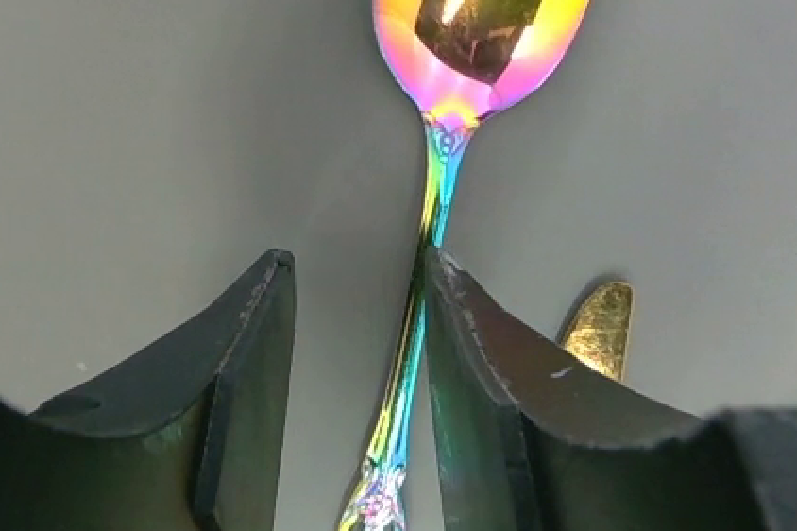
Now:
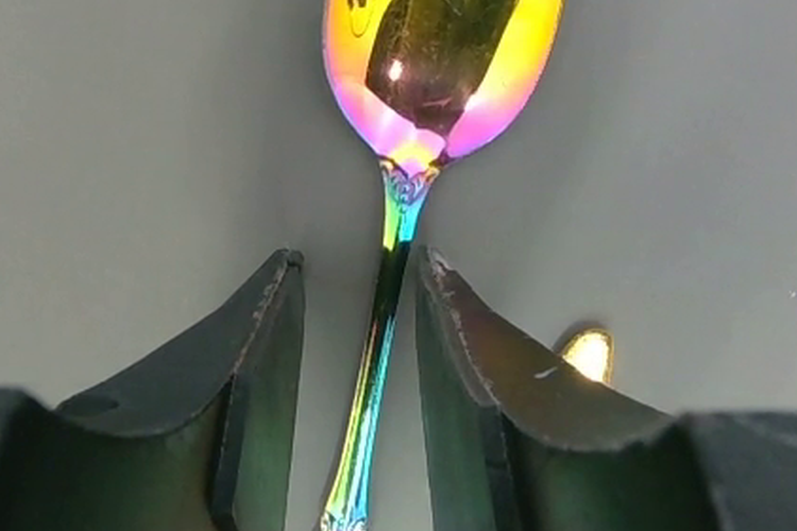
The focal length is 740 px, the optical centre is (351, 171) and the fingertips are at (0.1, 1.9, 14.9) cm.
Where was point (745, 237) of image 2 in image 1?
[755, 198]
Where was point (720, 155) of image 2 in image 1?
[733, 122]
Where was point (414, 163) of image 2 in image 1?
[454, 117]
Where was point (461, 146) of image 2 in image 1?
[503, 98]
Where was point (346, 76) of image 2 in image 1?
[396, 20]
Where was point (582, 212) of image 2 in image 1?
[604, 171]
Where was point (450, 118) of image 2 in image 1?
[497, 67]
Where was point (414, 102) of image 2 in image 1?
[461, 50]
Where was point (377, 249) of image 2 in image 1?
[416, 206]
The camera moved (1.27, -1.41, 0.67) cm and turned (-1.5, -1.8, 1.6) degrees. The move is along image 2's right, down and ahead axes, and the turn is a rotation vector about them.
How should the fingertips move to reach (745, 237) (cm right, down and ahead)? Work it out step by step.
Match in image 1: (755, 198)
Lens distortion: small
Without the rotation = (755, 198) rotated by (1.5, 1.8, -1.6) degrees = (786, 167)
Parallax in y = 167 - 237 = -70 px
Pixels from centre = 167 - 171 = -4 px
Depth = (focal length * move down - pixels from centre * move ahead) / parallax = (740 * (-1.41) - (-4) * 0.67) / (-70) = (-1043.4 - (-2.68)) / (-70) = -1040.72 / (-70) = 14.9 cm
Right of the camera = (x - centre x) * depth / focal length = (745 - 351) * 14.9 / 740 = 7.9 cm
Down from the camera = (y - centre y) * depth / focal length = (237 - 171) * 14.9 / 740 = 1.3 cm
Offset = (right, down, depth) - fingertips = (7.9, 1.3, 14.9) - (0.1, 1.9, 14.9) = (7.8, -0.6, 0.0) cm
Would the fingertips close on that exact spot? no
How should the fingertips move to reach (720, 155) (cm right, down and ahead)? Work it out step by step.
Match in image 1: (733, 122)
Lens distortion: small
Without the rotation = (733, 122) rotated by (1.5, 1.8, -1.6) degrees = (762, 90)
Parallax in y = 90 - 155 = -65 px
Pixels from centre = 90 - 171 = -81 px
Depth = (focal length * move down - pixels from centre * move ahead) / parallax = (740 * (-1.41) - (-81) * 0.67) / (-65) = (-1043.4 - (-54.27)) / (-65) = -989.13 / (-65) = 15.2 cm
Right of the camera = (x - centre x) * depth / focal length = (720 - 351) * 15.2 / 740 = 7.6 cm
Down from the camera = (y - centre y) * depth / focal length = (155 - 171) * 15.2 / 740 = -0.3 cm
Offset = (right, down, depth) - fingertips = (7.6, -0.3, 15.2) - (0.1, 1.9, 14.9) = (7.5, -2.2, 0.3) cm
Would the fingertips close on that exact spot? no
